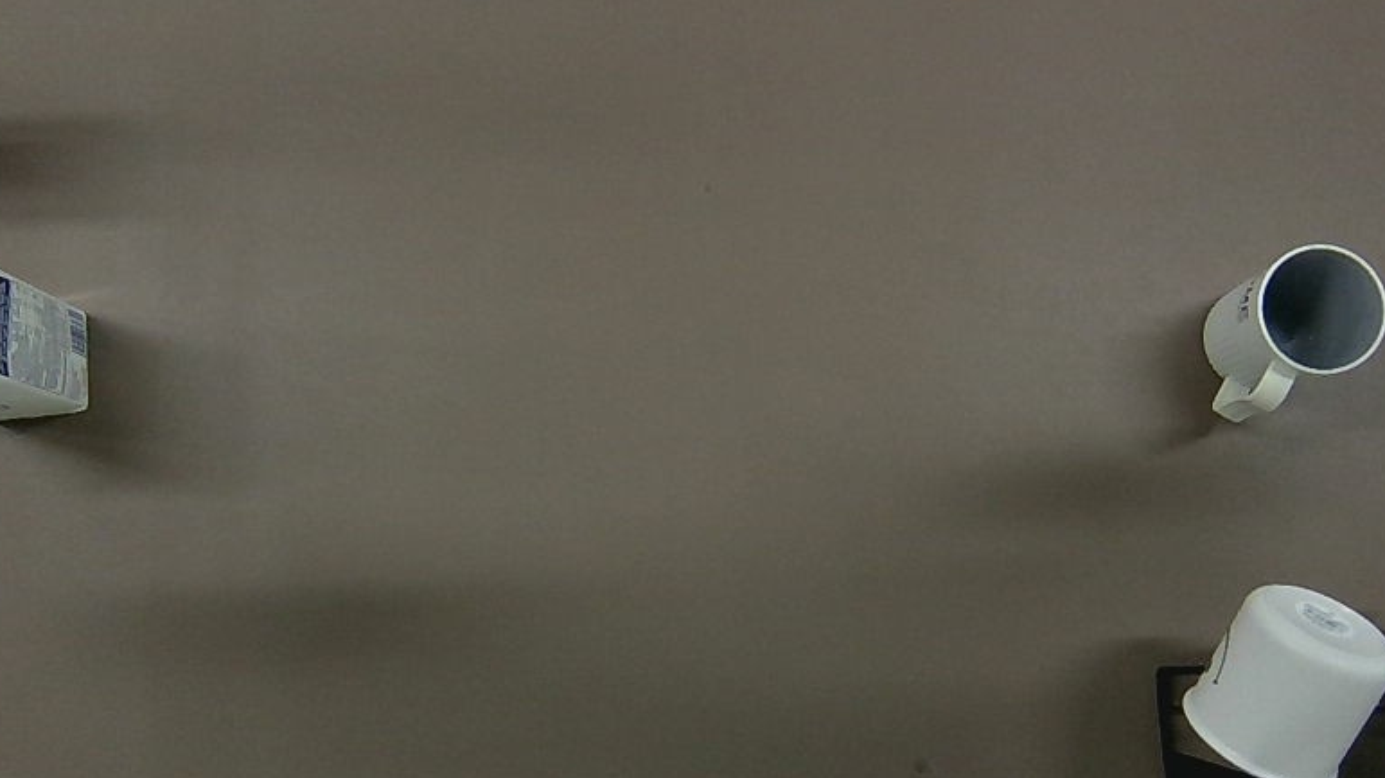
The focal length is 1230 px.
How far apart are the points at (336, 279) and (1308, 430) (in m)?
0.687
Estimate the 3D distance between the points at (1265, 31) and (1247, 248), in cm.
16.1
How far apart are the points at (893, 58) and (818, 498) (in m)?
0.323
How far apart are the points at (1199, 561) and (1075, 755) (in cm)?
15.9
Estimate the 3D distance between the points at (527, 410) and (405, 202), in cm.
17.5
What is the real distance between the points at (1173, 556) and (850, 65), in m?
0.414
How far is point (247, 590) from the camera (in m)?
0.845
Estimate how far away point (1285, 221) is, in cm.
87.6
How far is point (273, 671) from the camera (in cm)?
84.2
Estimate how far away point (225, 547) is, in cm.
85.0
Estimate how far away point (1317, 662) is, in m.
0.683
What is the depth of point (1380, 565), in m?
0.845
